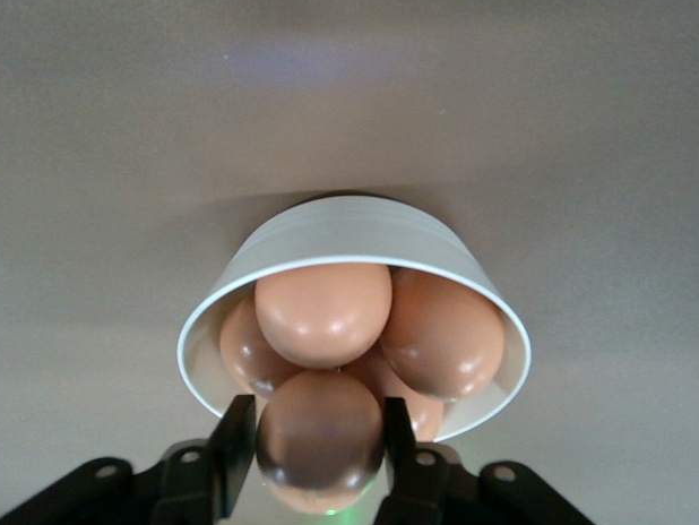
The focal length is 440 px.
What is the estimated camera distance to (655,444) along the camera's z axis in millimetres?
286

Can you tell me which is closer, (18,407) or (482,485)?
(482,485)

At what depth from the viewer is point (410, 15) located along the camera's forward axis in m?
0.11

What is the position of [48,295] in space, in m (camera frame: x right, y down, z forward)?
(-0.132, 0.015, 0.190)

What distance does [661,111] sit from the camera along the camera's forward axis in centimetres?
13.0

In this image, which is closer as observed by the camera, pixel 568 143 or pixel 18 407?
pixel 568 143

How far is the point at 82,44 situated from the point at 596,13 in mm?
137

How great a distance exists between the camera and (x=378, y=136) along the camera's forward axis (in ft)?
0.45

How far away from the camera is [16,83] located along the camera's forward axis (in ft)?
0.41

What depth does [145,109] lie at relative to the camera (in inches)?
5.15

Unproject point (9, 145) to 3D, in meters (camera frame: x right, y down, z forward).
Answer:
(-0.109, -0.038, 0.140)

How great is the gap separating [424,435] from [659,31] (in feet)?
0.48

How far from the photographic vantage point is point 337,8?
112mm

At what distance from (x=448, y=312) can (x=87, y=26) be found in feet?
0.42

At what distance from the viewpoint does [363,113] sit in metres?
0.13

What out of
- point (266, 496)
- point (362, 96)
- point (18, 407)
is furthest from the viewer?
point (266, 496)

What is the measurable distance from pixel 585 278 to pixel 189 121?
16.1 centimetres

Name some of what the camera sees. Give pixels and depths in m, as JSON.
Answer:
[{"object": "egg", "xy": [319, 441], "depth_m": 0.124}]
